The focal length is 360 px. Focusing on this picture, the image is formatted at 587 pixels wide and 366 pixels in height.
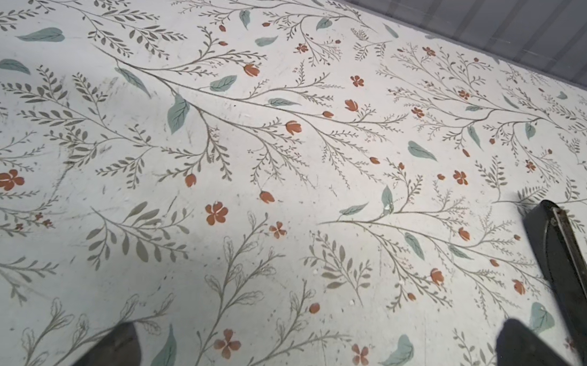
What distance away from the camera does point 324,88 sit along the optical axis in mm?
365

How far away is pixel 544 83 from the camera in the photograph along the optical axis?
498 mm

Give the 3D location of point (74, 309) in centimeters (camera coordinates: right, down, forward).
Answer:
(-11.9, 6.3, 21.7)

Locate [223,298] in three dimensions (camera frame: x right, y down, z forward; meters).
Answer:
(-0.043, 0.066, 0.239)

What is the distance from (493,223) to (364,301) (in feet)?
0.517

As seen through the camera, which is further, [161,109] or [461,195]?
[461,195]

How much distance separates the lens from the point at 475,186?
348mm

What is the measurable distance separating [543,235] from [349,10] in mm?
334

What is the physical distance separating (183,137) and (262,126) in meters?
0.067

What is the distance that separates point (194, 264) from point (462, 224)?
226 millimetres

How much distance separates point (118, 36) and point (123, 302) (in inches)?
8.88

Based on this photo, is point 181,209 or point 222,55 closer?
point 181,209

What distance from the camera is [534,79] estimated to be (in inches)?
19.46

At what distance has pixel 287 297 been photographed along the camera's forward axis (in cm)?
24.8

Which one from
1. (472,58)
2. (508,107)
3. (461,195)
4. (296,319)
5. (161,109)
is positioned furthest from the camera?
(472,58)

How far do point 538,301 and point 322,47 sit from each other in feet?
1.013

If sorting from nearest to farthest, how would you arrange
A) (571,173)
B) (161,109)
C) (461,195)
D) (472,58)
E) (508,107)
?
(161,109)
(461,195)
(571,173)
(508,107)
(472,58)

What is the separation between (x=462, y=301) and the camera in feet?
0.916

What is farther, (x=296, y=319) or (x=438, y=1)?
(x=438, y=1)

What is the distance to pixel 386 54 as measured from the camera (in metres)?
0.428

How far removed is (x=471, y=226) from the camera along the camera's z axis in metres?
0.320

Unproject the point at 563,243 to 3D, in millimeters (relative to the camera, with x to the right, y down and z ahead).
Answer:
(229, 47, 298)

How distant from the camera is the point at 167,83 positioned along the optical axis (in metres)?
0.315
